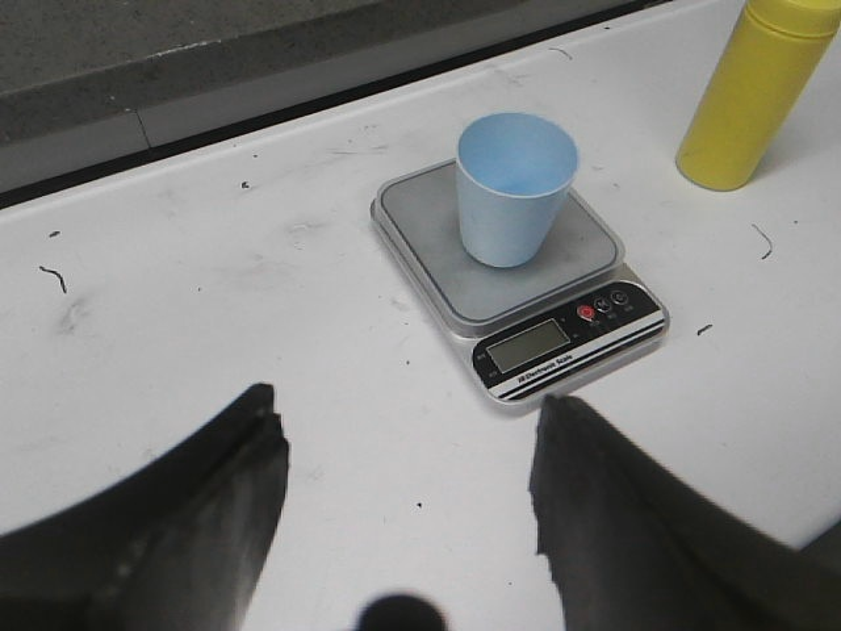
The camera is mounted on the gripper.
(1) In a coordinate system for this image where y increases upward, would the bottle at (781, 38) get a lower y value than the pale blue cup?
(A) yes
(B) no
Solution: B
(2) Looking at a see-through print of this image from behind, is the pale blue cup to the right or left of the bottle at (781, 38)?
(A) right
(B) left
Solution: A
(3) From the viewpoint of someone standing in front of the camera but facing away from the lens, on which side, right or left, does the bottle at (781, 38) sit relative to the pale blue cup?
(A) left
(B) right
Solution: B
